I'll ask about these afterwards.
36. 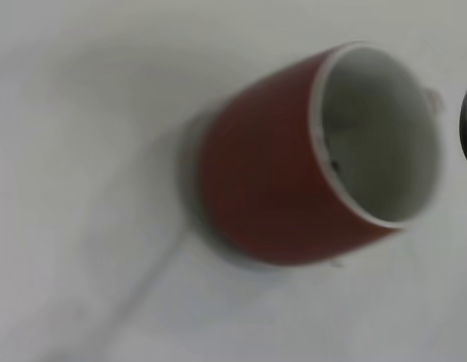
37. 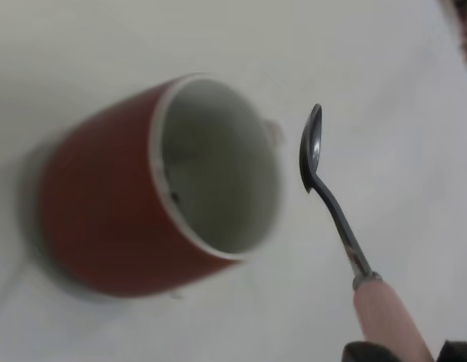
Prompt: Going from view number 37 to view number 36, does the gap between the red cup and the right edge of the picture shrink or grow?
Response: shrink

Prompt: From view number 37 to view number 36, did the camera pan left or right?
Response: left

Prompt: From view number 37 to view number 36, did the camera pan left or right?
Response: left

